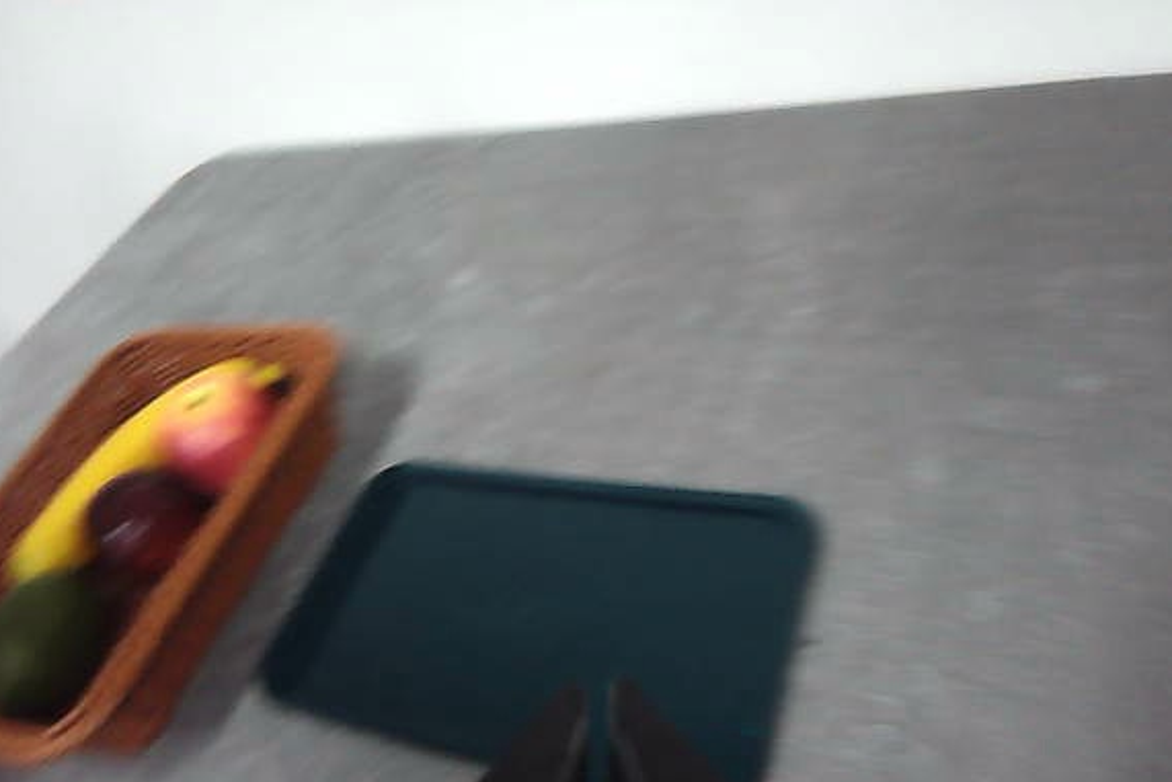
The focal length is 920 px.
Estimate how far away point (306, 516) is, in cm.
56.1
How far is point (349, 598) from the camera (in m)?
0.504
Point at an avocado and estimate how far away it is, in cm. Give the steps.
Location: (40, 645)
Opposite edges: (41, 575), (41, 717)
Size in pixels = 717 - 575 = 142 px
True size ≈ 7.6 cm
Distance from the camera = focal length · true size / size in pixels = 920 · 7.6 / 142 = 49.2 cm
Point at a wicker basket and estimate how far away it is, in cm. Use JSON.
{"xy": [122, 709], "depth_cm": 45.2}
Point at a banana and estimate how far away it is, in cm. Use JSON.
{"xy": [54, 542], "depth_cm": 54.1}
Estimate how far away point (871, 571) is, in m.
0.423
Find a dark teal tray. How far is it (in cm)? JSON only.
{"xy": [469, 594], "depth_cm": 48.1}
